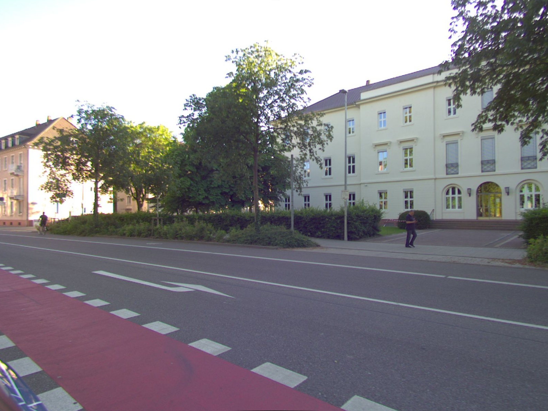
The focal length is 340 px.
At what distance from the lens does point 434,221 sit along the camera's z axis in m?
29.2

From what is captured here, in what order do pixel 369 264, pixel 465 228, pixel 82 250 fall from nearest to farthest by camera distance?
pixel 369 264
pixel 82 250
pixel 465 228

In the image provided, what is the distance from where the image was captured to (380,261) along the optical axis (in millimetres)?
10956

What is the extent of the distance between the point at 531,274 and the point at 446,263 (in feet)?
7.67

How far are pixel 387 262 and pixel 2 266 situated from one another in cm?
1165

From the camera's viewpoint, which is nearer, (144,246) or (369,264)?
(369,264)

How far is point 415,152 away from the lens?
32.5 m

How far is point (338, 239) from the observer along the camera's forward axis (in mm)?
20338

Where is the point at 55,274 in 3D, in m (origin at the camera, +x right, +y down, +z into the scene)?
(-5.46, 1.67, 8.63)

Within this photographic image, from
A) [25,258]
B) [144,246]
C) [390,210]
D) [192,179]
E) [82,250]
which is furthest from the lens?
[390,210]

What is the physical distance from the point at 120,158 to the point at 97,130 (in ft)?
8.35

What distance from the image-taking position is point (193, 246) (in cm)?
1771

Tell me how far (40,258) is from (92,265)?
3.63 metres

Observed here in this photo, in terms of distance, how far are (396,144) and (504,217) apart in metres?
11.3

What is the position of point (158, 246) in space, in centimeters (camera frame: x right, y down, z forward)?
(-590, 203, 1753)

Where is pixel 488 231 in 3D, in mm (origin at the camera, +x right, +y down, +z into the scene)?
(15911, 1832, 25165)

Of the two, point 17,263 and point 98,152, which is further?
point 98,152

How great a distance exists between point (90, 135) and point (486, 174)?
106ft

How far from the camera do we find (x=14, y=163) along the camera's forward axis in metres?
51.5

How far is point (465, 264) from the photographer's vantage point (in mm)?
10278

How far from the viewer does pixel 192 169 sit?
3004 centimetres

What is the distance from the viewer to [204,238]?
18849 mm
